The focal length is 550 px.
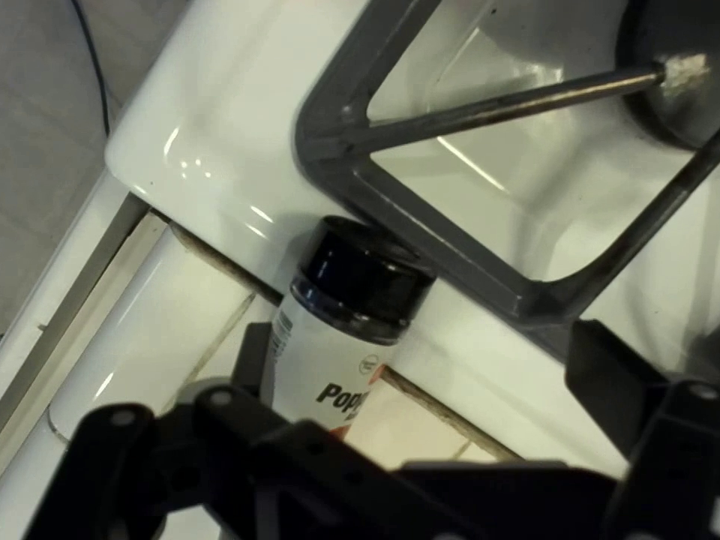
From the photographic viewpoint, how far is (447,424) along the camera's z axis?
0.232 metres

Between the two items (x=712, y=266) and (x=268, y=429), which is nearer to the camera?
(x=268, y=429)

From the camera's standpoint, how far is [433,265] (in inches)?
8.43

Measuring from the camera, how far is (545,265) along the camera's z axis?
239mm

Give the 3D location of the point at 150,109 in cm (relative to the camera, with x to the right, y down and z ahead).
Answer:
(-7.4, -5.7, 19.0)

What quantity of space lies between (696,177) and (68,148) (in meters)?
1.146

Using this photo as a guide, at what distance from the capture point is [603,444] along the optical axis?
24.4 centimetres

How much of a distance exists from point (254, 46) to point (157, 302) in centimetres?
10.1

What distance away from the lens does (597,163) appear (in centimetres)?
23.4

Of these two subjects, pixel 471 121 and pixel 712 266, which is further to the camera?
pixel 712 266

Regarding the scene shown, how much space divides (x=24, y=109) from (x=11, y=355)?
976 mm

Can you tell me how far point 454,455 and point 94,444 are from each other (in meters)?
0.174

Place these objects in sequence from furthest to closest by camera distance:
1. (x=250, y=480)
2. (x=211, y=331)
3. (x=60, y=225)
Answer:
1. (x=60, y=225)
2. (x=211, y=331)
3. (x=250, y=480)

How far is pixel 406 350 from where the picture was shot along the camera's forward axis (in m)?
0.224

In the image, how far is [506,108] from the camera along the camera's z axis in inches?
6.79

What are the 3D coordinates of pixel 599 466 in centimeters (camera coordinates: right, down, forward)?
(10.3, 8.5, 24.6)

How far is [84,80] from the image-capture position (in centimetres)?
103.2
